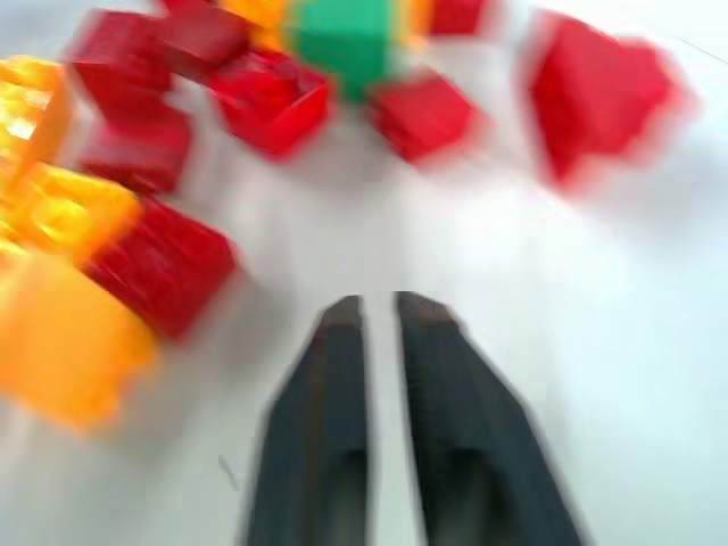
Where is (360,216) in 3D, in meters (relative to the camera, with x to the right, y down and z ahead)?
(0.001, -0.021, 0.170)

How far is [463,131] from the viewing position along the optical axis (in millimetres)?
179

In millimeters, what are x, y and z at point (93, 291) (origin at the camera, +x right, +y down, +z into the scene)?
(-72, 5, 122)

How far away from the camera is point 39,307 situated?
120 millimetres

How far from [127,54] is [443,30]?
0.142 m

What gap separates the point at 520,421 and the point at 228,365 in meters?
0.097

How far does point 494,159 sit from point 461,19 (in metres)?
0.081

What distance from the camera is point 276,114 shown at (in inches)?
6.67

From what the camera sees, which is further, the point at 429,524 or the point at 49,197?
the point at 49,197

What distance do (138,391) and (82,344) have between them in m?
0.025

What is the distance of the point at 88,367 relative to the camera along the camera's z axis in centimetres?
11.6

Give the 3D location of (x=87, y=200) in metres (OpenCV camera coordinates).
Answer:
(-0.088, -0.023, 0.144)

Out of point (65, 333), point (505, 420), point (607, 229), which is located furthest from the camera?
point (607, 229)

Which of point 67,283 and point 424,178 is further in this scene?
point 424,178

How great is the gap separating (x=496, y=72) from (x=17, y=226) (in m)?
0.202

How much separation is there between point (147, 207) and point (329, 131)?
0.083 metres

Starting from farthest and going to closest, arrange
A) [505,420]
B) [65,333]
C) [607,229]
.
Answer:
[607,229], [65,333], [505,420]

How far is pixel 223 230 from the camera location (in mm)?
167

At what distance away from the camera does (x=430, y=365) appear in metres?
0.071

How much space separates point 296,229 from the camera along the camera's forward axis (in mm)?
167

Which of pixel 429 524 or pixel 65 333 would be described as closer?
pixel 429 524

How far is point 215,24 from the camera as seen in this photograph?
0.574ft

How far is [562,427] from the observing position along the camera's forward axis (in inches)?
5.01
